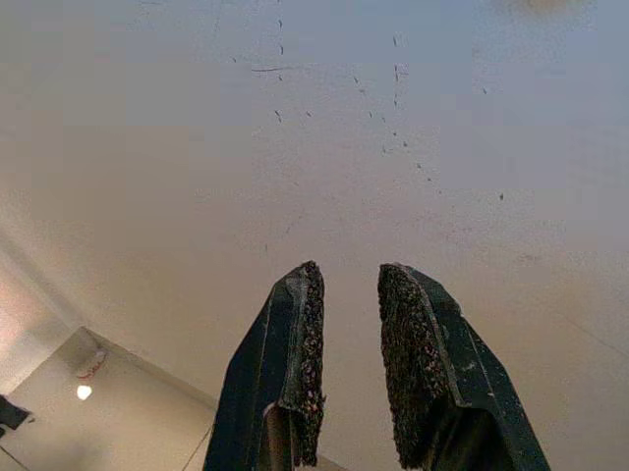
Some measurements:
Prompt: How far is the spot at pixel (x=390, y=143) from where the picture was taken?
1: 18 cm 2: 12 cm 3: 9 cm
Response: 1

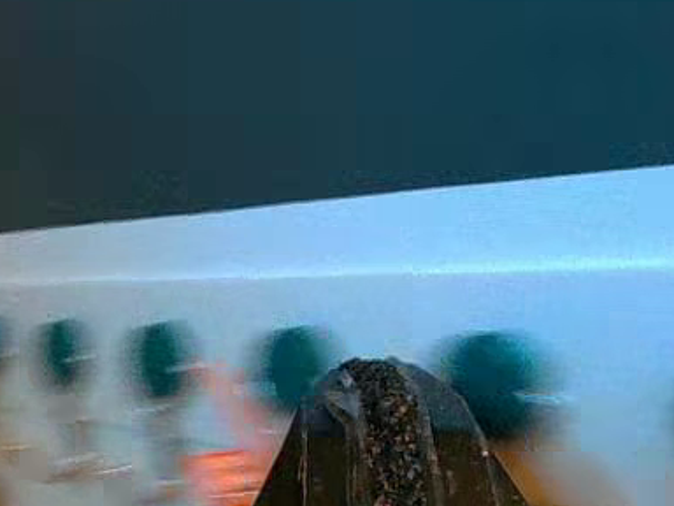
Prompt: How far is the spot at pixel (x=207, y=350) from where the picture was taken?
1: 16 cm 2: 8 cm
Response: 1

